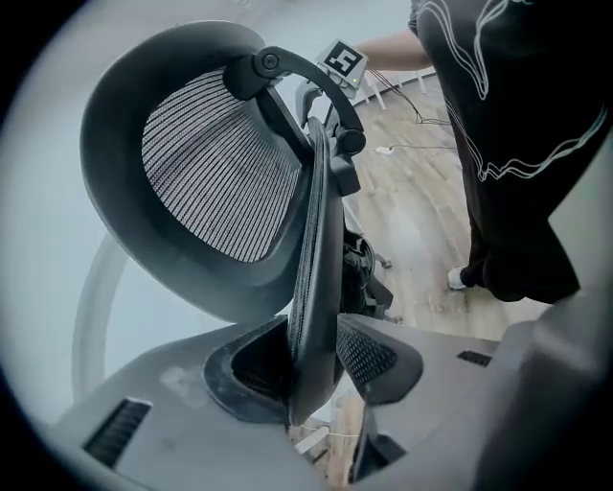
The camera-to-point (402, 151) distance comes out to 1.28 metres.
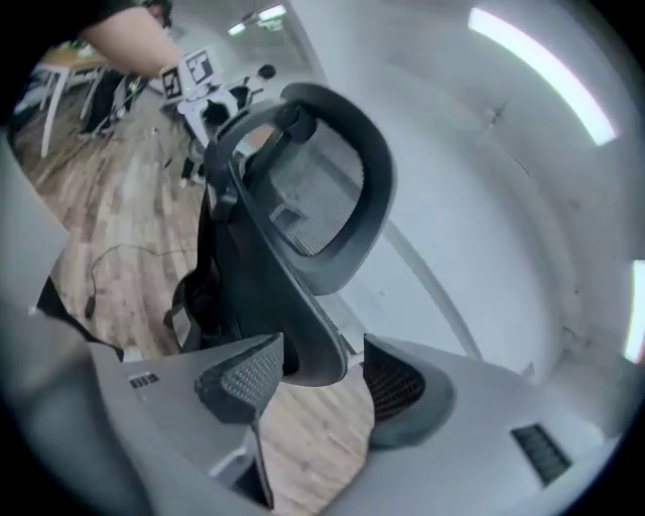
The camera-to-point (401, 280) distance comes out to 1.62 metres.
